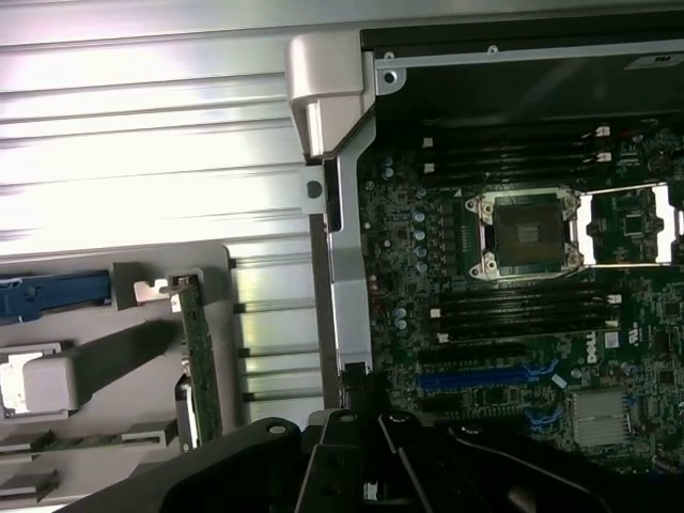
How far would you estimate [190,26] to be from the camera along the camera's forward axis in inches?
14.19

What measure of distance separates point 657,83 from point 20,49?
0.50 meters

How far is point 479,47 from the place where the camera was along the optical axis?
0.654ft

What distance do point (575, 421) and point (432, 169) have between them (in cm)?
24.4

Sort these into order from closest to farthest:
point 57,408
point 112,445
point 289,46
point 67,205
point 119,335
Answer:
point 289,46 → point 57,408 → point 119,335 → point 112,445 → point 67,205

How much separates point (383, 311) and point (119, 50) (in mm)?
320

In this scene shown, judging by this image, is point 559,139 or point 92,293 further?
point 559,139

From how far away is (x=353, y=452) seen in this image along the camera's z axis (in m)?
0.09

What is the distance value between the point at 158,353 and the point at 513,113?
0.35 meters

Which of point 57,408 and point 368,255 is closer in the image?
point 57,408

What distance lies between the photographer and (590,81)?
0.867 feet

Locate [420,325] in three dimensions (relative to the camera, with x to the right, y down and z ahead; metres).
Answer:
(0.067, 0.053, 0.352)

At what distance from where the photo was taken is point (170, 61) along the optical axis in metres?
0.36

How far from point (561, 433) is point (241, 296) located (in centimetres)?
30.0

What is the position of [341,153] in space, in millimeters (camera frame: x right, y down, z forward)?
(0, -55, 215)

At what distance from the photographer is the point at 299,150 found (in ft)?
1.20

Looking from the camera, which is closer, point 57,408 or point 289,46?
point 289,46

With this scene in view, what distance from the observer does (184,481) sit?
79 millimetres

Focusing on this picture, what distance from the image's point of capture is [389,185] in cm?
35.0

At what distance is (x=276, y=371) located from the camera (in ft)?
1.22

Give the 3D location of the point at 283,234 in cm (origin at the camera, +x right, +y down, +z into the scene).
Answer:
(-5.0, -2.4, 36.8)

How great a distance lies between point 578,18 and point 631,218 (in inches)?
8.58

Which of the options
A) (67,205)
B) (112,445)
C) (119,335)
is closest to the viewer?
(119,335)
